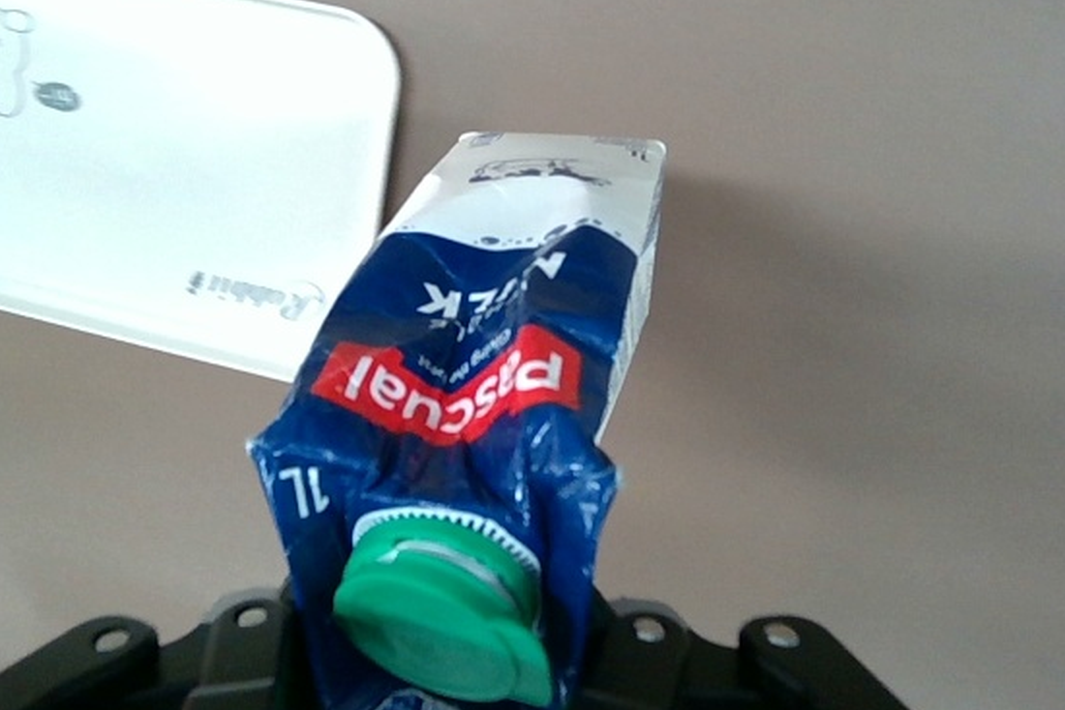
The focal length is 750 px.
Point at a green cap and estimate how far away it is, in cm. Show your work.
Position in the image: (438, 604)
Edge pixels: (346, 571), (541, 644)
Span in pixels = sqrt((541 - 346)^2 + (644 - 571)^2) = 208 px
Real span ≈ 3.0 cm
Depth = focal length * real span / span in pixels = 750 * 3.0 / 208 = 10.8 cm
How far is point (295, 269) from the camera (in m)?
0.435
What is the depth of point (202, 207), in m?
0.434
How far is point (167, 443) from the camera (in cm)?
50.0
